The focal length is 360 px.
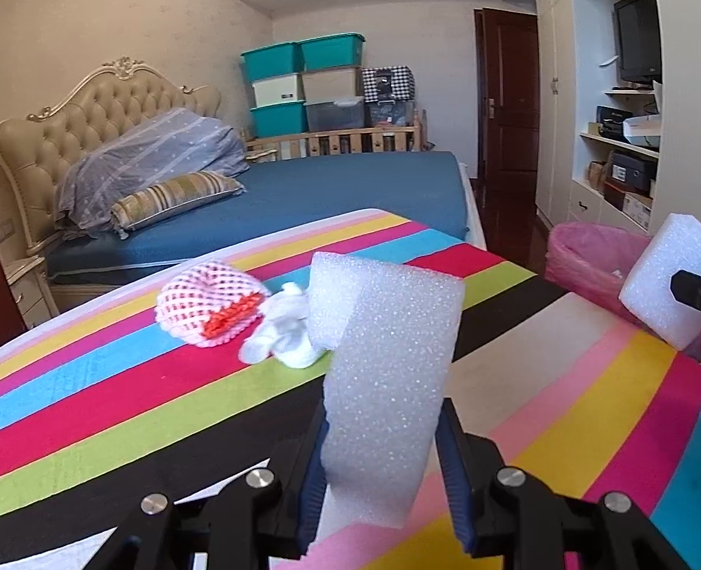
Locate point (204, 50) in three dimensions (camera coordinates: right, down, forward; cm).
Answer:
(-136.2, -213.8, 256.3)

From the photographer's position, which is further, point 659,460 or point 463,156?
point 463,156

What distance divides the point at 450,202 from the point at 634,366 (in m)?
0.957

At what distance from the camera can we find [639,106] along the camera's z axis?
1.328m

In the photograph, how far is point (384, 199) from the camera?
45.56 inches

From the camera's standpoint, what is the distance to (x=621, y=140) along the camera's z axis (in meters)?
1.279

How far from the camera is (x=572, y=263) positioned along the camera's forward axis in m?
0.325

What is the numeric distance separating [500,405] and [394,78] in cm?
333.4

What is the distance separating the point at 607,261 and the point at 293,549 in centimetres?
55.5

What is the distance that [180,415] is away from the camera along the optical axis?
22.0 centimetres

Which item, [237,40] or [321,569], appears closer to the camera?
[321,569]

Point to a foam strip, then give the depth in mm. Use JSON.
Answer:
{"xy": [388, 370], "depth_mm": 106}

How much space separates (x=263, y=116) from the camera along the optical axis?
332.2 centimetres

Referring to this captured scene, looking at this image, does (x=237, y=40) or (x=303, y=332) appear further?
(x=237, y=40)

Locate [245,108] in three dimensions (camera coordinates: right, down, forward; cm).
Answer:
(-110.6, -183.2, 330.8)

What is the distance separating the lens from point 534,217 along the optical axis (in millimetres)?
2898

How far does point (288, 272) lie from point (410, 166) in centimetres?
150.1

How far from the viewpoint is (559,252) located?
34.7cm
